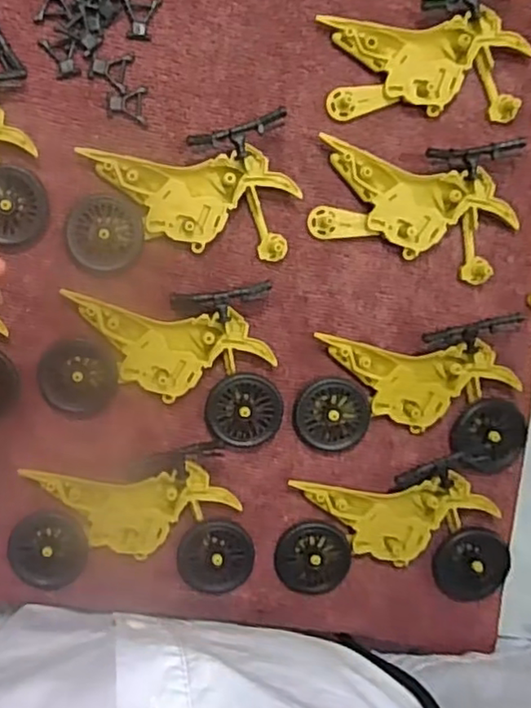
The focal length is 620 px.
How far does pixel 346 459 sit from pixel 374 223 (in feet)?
0.402

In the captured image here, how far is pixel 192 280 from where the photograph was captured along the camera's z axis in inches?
12.09

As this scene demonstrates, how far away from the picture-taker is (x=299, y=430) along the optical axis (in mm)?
330

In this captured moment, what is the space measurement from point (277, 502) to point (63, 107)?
227 mm

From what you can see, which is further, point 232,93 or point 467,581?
point 467,581

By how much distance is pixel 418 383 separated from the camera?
33.7 cm

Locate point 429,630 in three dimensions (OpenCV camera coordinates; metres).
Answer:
(0.081, 0.141, 0.355)

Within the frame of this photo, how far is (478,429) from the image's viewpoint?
353 millimetres

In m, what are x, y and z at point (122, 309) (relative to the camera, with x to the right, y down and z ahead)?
(-0.071, -0.022, 0.296)

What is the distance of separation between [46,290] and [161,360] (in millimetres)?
67

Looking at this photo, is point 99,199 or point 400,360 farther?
point 400,360

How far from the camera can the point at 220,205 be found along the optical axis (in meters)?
0.299

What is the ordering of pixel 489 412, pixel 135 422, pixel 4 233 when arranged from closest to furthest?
pixel 4 233, pixel 135 422, pixel 489 412

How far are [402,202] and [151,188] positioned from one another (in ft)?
0.415

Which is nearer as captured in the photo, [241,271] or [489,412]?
[241,271]

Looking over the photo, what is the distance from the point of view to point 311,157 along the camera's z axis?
31.5 cm

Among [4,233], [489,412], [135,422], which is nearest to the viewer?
[4,233]

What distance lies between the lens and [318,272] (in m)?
0.324

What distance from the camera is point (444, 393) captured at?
0.340 metres

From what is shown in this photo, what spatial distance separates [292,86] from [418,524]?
233 millimetres

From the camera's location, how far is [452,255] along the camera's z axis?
34.2 cm

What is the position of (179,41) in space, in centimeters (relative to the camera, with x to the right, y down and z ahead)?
(-4.2, -15.4, 29.1)

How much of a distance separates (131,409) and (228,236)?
0.327 ft
